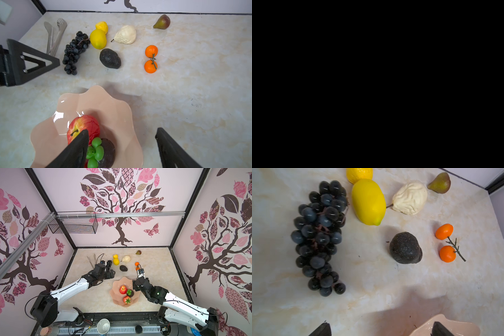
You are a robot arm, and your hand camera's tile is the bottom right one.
Give the end-effector-frame move to the bowl near (418, 335), all three parts.
0.066 metres to the right / 0.098 metres down / 0.060 metres forward.
What distance lies between the green-brown pear near (440, 183) and the tips of the gripper?
0.414 metres.
